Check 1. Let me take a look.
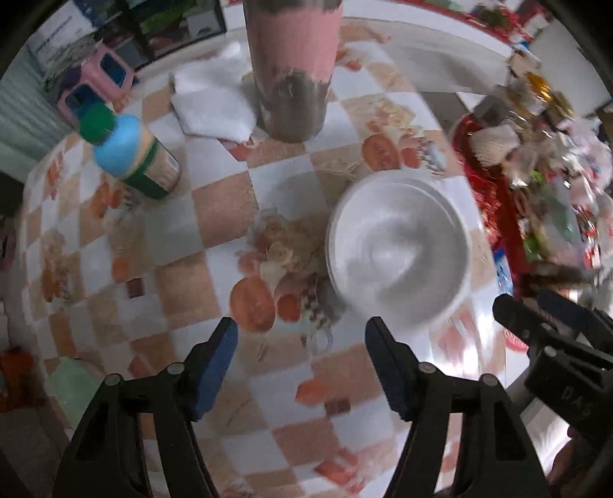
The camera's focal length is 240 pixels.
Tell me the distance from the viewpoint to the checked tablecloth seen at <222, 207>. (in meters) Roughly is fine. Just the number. 0.21
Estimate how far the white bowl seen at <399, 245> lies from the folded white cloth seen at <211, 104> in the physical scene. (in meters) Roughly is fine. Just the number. 0.24
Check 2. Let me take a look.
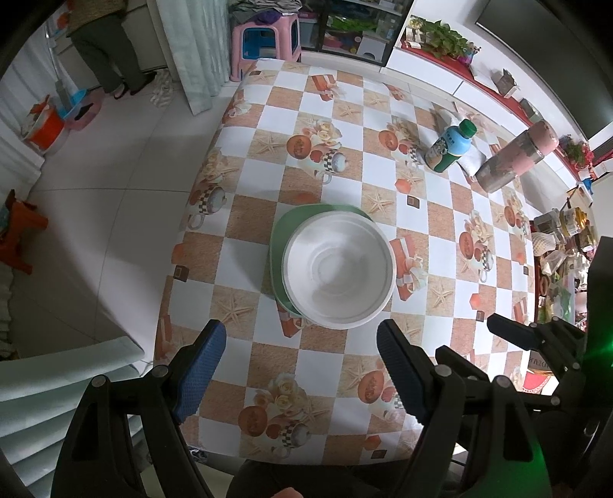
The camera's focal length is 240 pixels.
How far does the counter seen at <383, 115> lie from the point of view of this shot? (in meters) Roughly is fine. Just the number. 0.39
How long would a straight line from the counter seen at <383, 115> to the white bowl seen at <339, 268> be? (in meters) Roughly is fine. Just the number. 0.34
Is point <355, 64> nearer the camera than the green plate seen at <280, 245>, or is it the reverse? green plate seen at <280, 245>
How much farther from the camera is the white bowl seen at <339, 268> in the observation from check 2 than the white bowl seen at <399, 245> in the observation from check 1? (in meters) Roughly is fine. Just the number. 0.08
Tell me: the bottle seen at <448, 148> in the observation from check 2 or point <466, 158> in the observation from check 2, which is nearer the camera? bottle seen at <448, 148> in the observation from check 2
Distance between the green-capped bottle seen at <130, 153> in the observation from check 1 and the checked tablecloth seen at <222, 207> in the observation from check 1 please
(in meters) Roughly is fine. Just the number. 0.10
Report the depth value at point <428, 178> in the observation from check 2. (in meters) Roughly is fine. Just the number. 0.37
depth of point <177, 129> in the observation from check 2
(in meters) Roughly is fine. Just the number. 0.94
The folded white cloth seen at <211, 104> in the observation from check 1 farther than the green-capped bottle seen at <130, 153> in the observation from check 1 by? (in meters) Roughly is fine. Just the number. 0.06
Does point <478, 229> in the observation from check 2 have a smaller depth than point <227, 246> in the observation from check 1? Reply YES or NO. NO.
